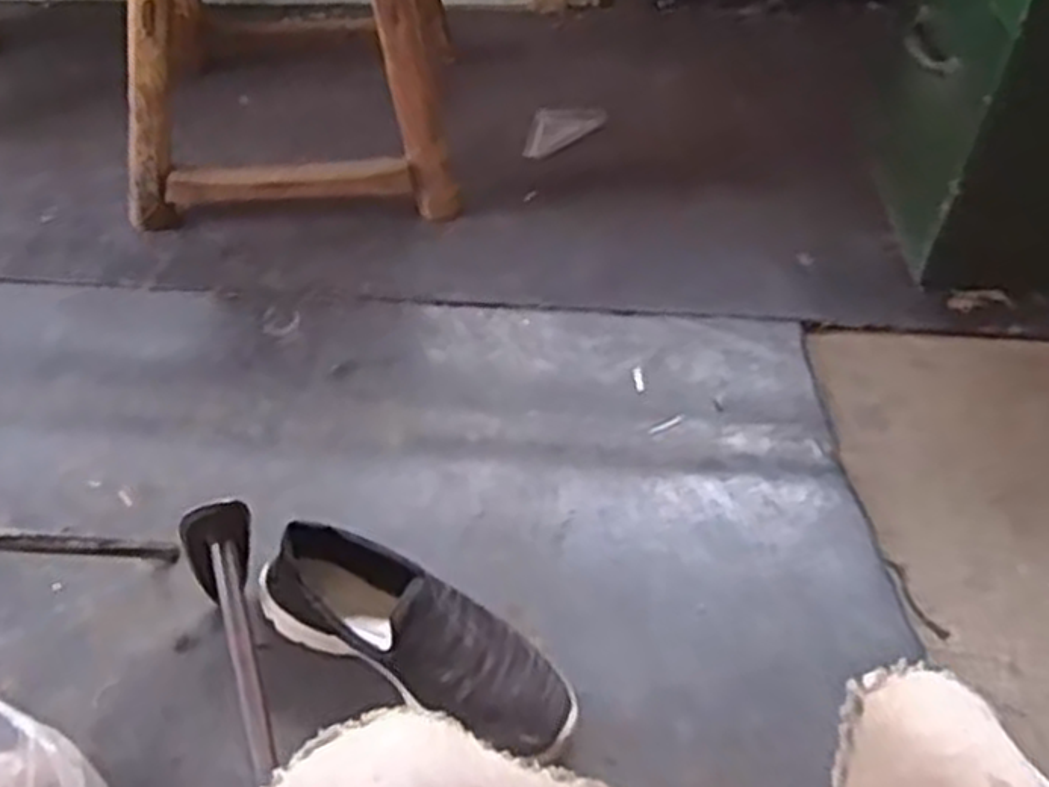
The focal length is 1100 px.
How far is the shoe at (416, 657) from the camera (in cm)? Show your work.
Opposite edges: (270, 558), (577, 719)
Real span across the line of sight ≈ 27.0 cm
Span in pixels = √((577 − 270)² + (719 − 558)²) = 347 px
Depth = focal length × real span ÷ span in pixels = 1100 × 27.0 ÷ 347 = 85.6 cm
